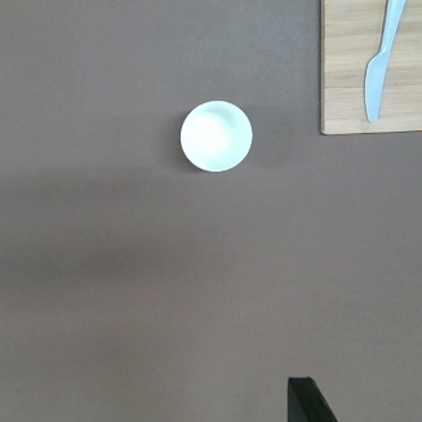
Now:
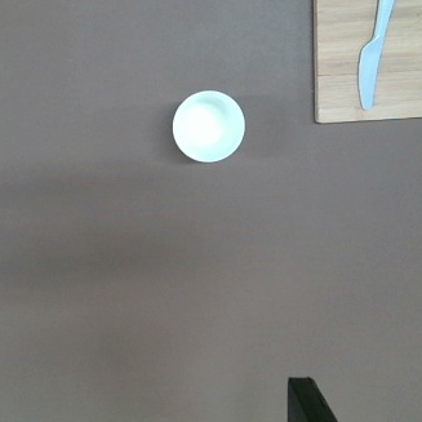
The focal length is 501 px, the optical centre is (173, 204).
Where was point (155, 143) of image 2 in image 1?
[162, 152]
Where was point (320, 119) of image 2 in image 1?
[326, 130]
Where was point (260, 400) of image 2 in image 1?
[261, 410]
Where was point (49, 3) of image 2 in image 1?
[59, 11]
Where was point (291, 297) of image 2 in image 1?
[294, 307]
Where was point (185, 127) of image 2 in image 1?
[192, 136]
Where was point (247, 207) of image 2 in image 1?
[252, 216]
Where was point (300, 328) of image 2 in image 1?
[302, 338]
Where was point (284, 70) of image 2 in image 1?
[291, 81]
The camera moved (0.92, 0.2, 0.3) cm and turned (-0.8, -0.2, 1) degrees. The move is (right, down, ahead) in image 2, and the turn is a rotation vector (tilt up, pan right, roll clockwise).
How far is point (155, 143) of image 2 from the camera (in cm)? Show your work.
Match in image 1: (162, 152)
Lens distortion: small
Corrected for the turn = (162, 152) rotated by (0.8, 0.2, -1) degrees = (163, 145)
Disparity in x = 163 − 155 = 8 px, too small to triangulate
Depth ≈ 62.2 cm
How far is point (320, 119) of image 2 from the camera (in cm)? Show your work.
Match in image 1: (326, 130)
Lens distortion: small
Corrected for the turn = (326, 130) rotated by (0.8, 0.2, -1) degrees = (327, 120)
Disparity in x = 327 − 320 = 7 px, too small to triangulate
Depth ≈ 59.5 cm
